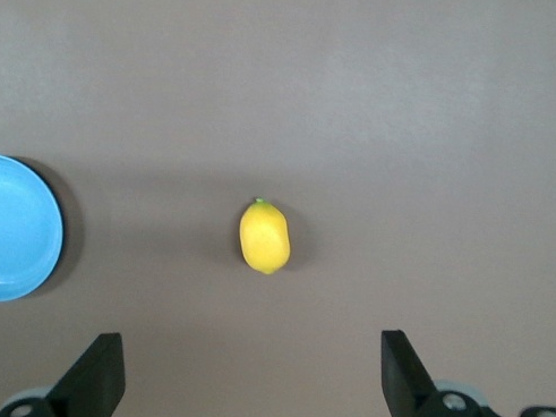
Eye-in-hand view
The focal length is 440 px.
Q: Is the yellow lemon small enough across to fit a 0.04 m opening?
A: Nope
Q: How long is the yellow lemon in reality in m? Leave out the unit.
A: 0.091
